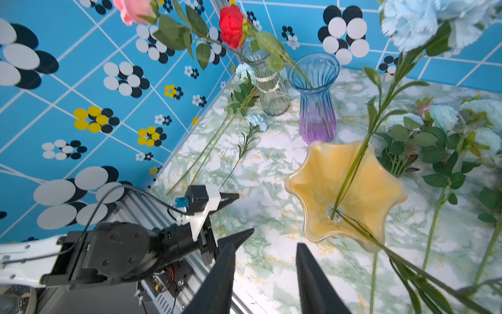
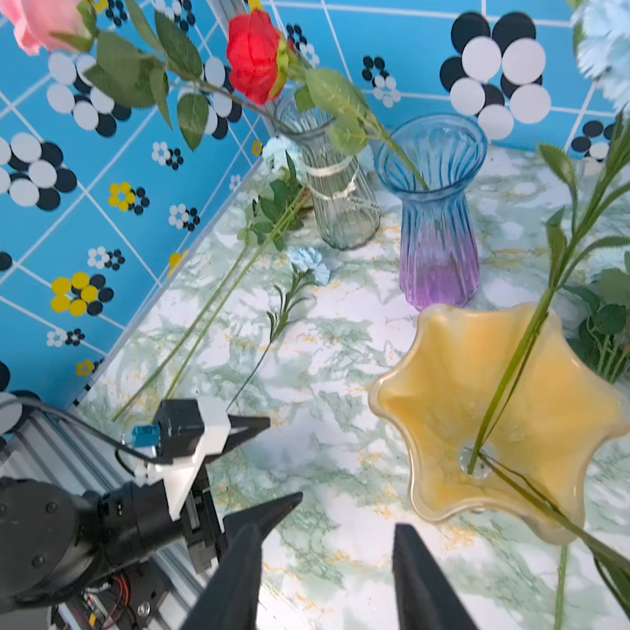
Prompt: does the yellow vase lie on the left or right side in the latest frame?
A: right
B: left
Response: A

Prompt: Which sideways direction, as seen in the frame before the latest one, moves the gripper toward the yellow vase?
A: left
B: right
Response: B

